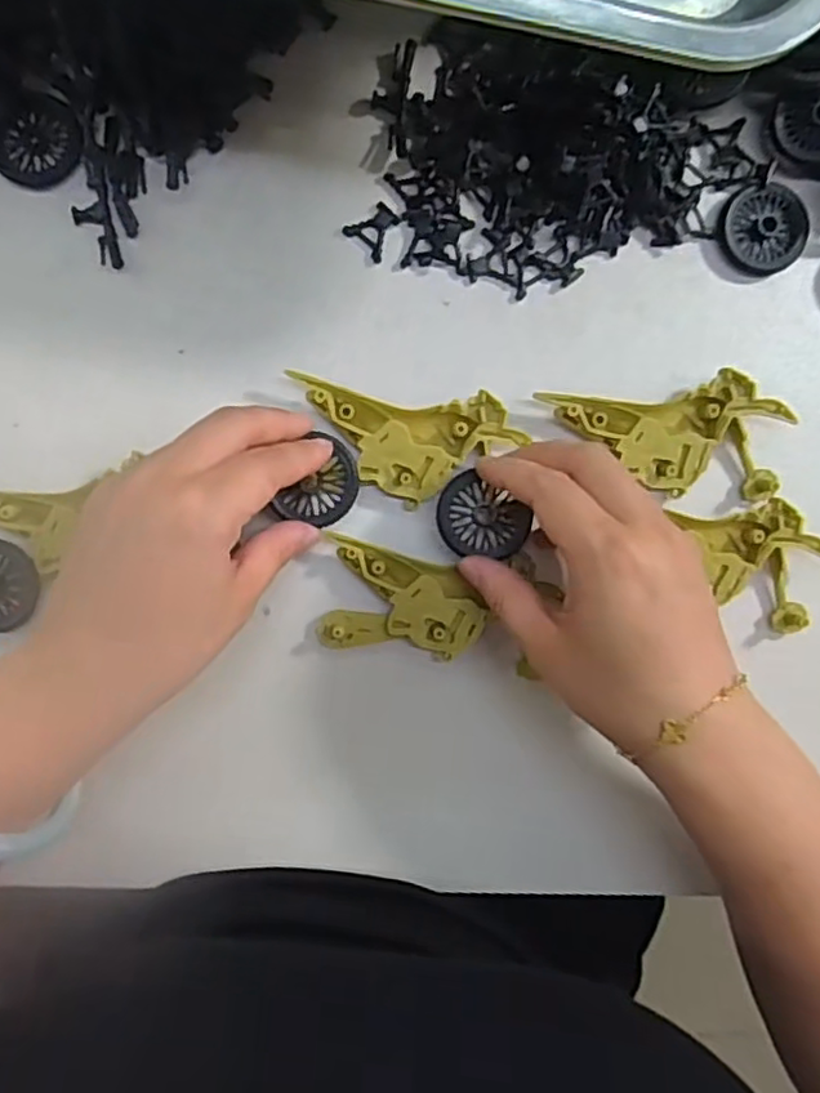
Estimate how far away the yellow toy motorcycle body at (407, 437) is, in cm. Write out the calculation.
Edge pixels: (287, 372), (529, 441)
Physical size ≈ 10.4 cm
Size in pixels = sqrt((529 - 287)^2 + (441 - 372)^2) = 252 px
Focal length ≈ 780 px
Depth = focal length * physical size / size in pixels = 780 * 10.4 / 252 = 32.2 cm
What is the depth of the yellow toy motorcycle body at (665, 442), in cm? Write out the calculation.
Edge pixels: (536, 399), (792, 410)
Physical size ≈ 10.8 cm
Size in pixels = sqrt((792 - 536)^2 + (410 - 399)^2) = 256 px
Depth = focal length * physical size / size in pixels = 780 * 10.8 / 256 = 32.9 cm
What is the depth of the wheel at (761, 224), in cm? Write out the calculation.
Edge pixels: (713, 231), (810, 231)
Physical size ≈ 4.1 cm
Size in pixels = 810 - 713 = 97 px
Depth = focal length * physical size / size in pixels = 780 * 4.1 / 97 = 33.0 cm
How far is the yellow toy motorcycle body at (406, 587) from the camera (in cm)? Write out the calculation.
Edge pixels: (321, 616), (479, 636)
Physical size ≈ 6.7 cm
Size in pixels = sqrt((479 - 321)^2 + (636 - 616)^2) = 159 px
Depth = focal length * physical size / size in pixels = 780 * 6.7 / 159 = 32.9 cm
